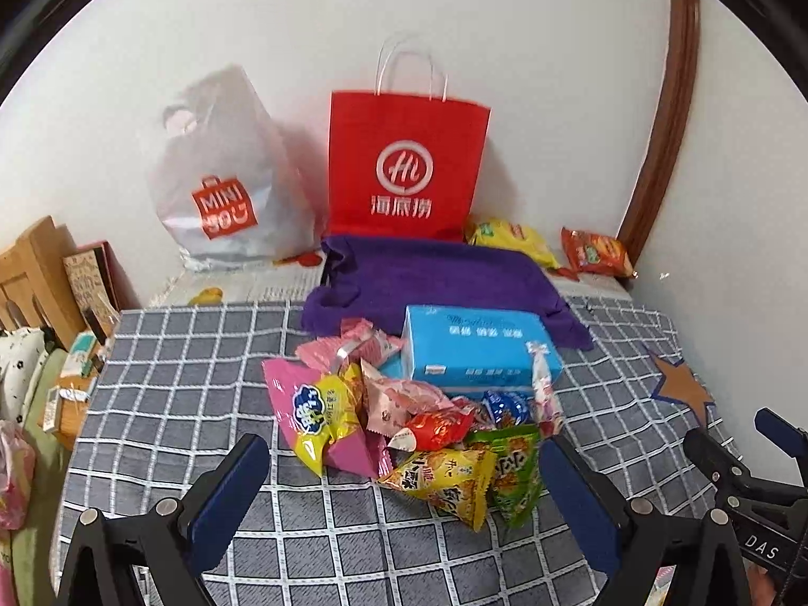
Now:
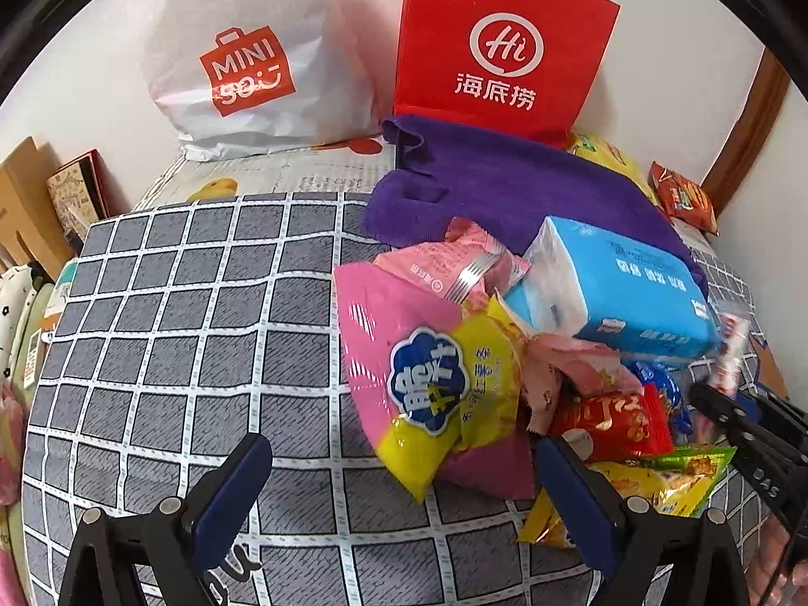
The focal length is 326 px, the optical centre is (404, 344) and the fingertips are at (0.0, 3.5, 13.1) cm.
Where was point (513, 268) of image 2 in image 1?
[383, 346]
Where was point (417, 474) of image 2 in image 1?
[313, 458]
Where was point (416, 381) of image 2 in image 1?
[305, 411]
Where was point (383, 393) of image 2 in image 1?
[291, 418]
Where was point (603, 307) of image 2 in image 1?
[426, 359]
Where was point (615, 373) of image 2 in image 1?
[427, 397]
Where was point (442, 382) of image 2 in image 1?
[313, 407]
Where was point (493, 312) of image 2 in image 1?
[348, 373]
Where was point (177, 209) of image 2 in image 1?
[184, 310]
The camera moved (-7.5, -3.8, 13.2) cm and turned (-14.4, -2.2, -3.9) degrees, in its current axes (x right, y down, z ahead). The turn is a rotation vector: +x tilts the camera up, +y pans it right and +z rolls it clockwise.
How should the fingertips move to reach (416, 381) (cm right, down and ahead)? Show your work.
Same point in image 1: (305, 411)
Lens distortion: too large to triangulate
Depth ≈ 11.3 cm
Right of the camera = (x - centre x) × depth / focal length = (416 - 404) × 11.3 / 326 = 0.4 cm
Down from the camera = (y - centre y) × depth / focal length = (381 - 344) × 11.3 / 326 = 1.3 cm
From the fingertips = (right, down, depth) - fingertips = (0.4, 1.3, 11.3) - (0.0, 3.5, 13.1) = (0.4, -2.2, -1.8) cm
Between the fingers? no
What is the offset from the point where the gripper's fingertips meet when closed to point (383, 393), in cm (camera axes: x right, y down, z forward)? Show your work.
Same point in image 1: (291, 418)
Lens distortion: too large to triangulate
Depth ≈ 11.7 cm
Right of the camera = (x - centre x) × depth / focal length = (383 - 404) × 11.7 / 326 = -0.8 cm
Down from the camera = (y - centre y) × depth / focal length = (393 - 344) × 11.7 / 326 = 1.8 cm
From the fingertips = (right, down, depth) - fingertips = (-0.8, 1.8, 11.7) - (0.0, 3.5, 13.1) = (-0.8, -1.7, -1.4) cm
Between the fingers? no
